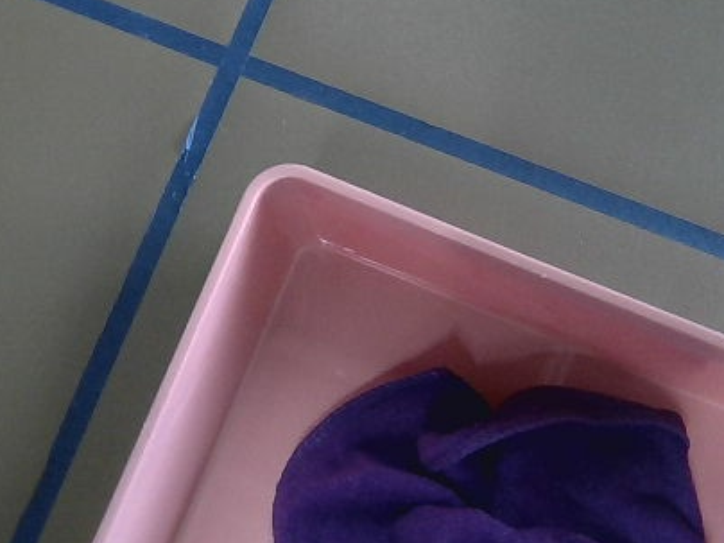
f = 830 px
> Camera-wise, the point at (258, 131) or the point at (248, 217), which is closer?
point at (248, 217)
